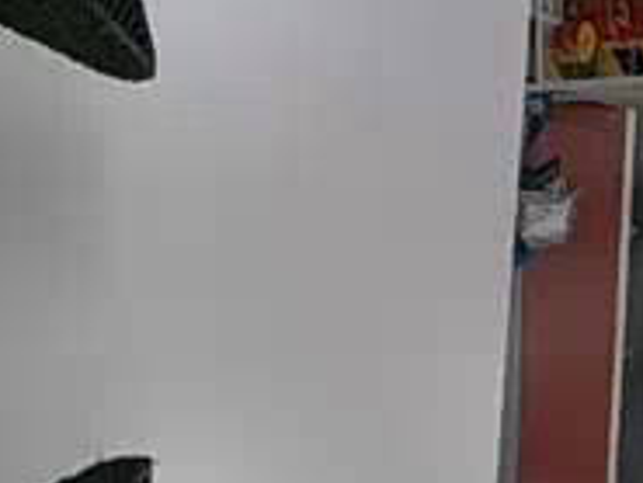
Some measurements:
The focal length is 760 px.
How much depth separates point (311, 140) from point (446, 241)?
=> About 8.3 cm
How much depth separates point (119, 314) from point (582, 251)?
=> About 239.2 cm
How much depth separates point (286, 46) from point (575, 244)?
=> About 230.7 cm
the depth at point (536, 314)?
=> About 241.8 cm
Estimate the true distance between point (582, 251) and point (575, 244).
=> About 6.0 cm
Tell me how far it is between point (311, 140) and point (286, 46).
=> About 4.1 cm
